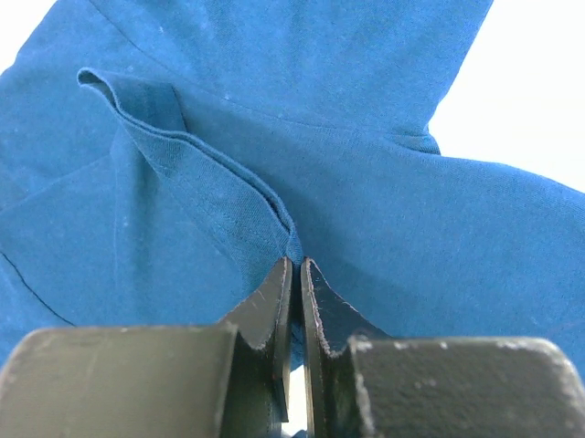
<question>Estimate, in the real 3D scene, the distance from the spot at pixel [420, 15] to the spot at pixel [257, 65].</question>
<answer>3.2 in</answer>
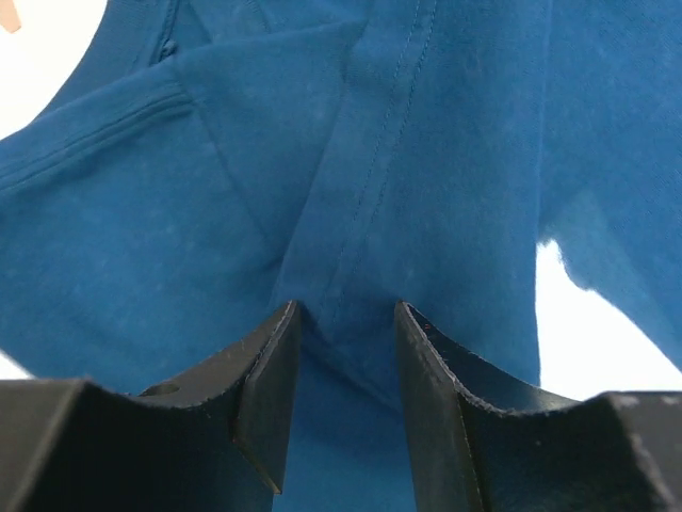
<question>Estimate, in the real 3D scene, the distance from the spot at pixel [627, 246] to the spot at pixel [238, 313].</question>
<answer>5.7 in</answer>
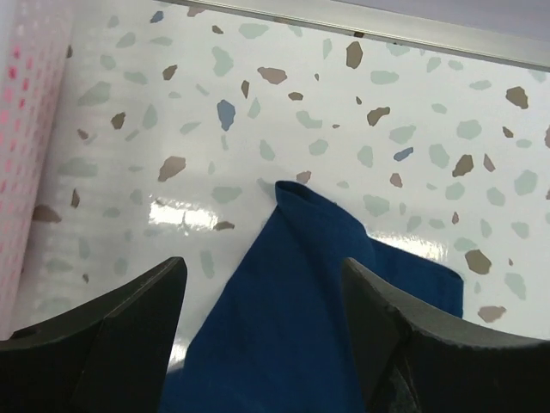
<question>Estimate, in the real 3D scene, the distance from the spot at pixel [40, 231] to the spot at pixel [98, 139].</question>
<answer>2.8 in</answer>
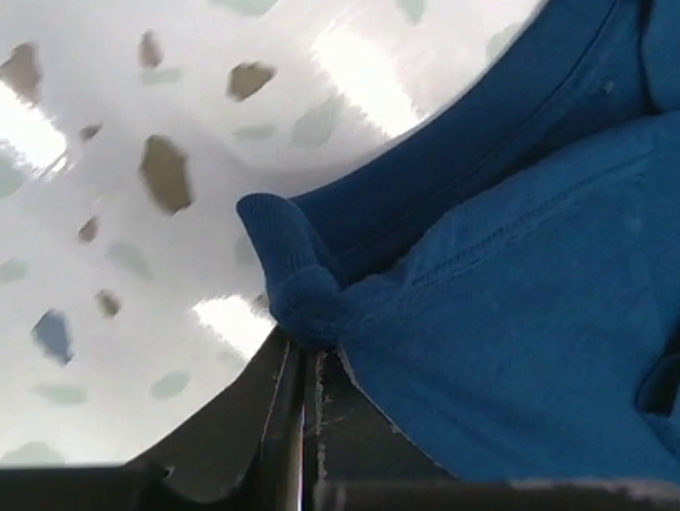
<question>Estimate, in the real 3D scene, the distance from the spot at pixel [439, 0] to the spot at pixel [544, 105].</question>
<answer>1.6 in</answer>
